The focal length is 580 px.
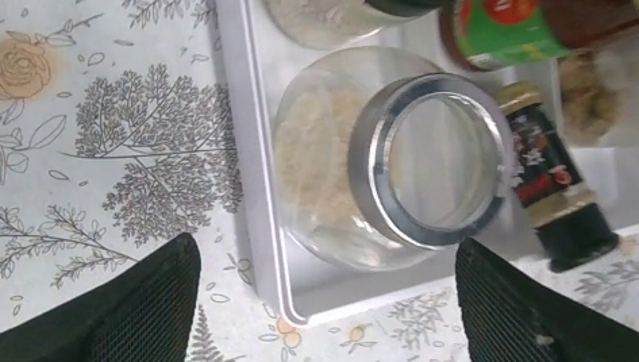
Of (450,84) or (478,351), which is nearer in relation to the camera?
(478,351)

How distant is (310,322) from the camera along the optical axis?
0.277 meters

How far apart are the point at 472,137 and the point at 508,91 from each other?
0.102 m

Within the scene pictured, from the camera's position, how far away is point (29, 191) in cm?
26.7

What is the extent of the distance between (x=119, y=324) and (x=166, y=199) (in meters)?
0.202

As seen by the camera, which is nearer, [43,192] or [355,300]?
[43,192]

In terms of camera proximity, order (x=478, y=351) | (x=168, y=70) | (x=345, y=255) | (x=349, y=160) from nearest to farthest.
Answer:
(x=478, y=351), (x=349, y=160), (x=345, y=255), (x=168, y=70)

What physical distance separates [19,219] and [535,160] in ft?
0.849

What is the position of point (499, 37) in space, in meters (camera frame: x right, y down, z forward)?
(0.093, -0.074, 0.296)

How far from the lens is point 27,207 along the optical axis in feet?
0.876

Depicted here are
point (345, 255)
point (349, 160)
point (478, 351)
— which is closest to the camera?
point (478, 351)

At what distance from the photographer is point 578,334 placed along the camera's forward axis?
0.279 ft

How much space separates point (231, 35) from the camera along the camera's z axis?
0.910 feet

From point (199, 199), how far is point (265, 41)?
3.50 inches

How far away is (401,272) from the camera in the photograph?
12.43 inches

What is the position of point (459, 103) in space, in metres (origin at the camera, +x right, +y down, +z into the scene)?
(0.055, -0.031, 0.226)

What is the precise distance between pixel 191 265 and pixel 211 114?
0.167 meters

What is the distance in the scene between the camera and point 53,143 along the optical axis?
0.270 m

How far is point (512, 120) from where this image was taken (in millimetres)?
317

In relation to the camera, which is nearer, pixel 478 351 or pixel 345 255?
pixel 478 351

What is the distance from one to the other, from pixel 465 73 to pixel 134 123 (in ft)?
0.642

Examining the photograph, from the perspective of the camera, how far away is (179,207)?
0.960ft

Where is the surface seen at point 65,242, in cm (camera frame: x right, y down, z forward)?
(-11.8, 2.8, 27.4)
